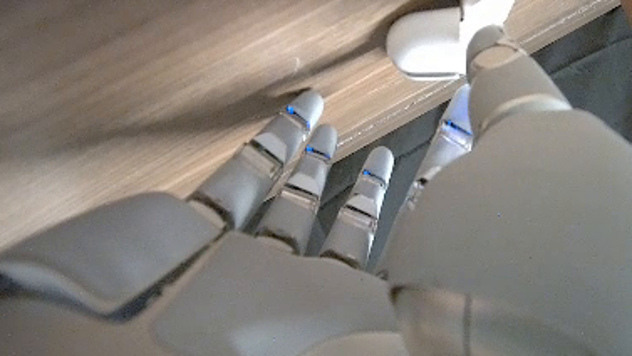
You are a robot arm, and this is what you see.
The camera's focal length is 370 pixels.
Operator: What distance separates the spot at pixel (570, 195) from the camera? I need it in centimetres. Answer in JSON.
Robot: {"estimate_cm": 5.3}
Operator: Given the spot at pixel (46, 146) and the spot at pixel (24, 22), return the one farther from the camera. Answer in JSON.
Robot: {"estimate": "spot at pixel (46, 146)"}
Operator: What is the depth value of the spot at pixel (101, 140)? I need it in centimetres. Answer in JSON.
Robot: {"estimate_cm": 13.0}
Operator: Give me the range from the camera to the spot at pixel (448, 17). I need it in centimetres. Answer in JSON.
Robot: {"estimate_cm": 12.5}
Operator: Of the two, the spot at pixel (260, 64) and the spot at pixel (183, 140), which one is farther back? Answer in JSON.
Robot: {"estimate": "spot at pixel (183, 140)"}
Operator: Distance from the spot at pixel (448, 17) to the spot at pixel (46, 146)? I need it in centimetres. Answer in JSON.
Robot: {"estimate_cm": 13.1}
